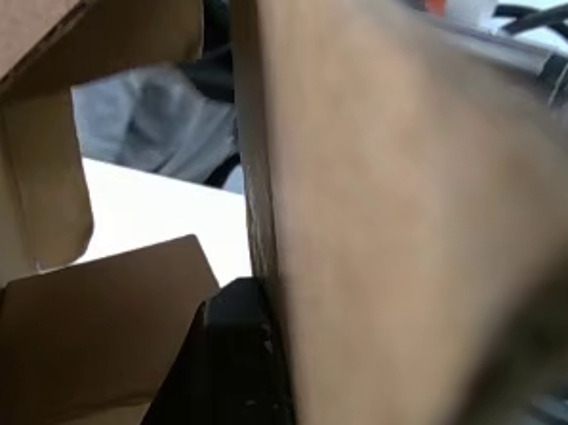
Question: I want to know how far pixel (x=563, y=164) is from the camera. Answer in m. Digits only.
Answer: 0.049

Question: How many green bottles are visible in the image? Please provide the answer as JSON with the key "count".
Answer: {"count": 0}

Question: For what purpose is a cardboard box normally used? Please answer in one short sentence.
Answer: A cardboard box is normally used for storing, packing or shipping items.

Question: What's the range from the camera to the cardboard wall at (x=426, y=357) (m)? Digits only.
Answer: 0.051

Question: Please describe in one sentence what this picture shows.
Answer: The picture is a close view of brown cardboard, including a large blurred piece in the foreground, with a black object at the bottom, a white surface, and grey and dark items in the background.

